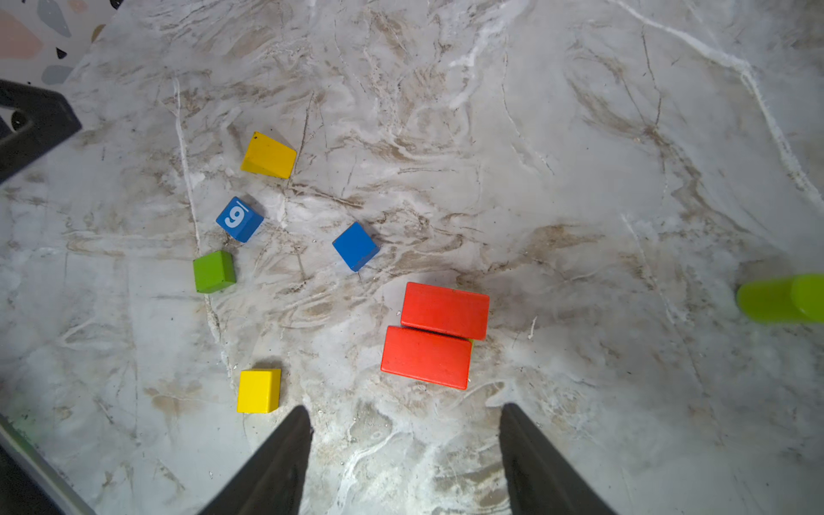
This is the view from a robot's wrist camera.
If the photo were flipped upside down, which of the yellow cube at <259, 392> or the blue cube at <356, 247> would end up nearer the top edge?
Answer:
The yellow cube.
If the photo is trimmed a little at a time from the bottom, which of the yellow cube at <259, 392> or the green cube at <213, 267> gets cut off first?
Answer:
The yellow cube.
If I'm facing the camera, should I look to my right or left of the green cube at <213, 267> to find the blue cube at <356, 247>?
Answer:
Left.
